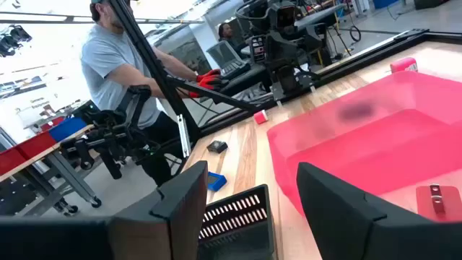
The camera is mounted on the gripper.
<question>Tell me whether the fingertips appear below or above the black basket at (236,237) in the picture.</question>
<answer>above</answer>
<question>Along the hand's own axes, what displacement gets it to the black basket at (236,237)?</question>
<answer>left 0.1 inches; down 8.2 inches; forward 6.6 inches</answer>
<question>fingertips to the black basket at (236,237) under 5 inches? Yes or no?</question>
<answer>no</answer>
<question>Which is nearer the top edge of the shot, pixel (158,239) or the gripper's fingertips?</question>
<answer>the gripper's fingertips</answer>
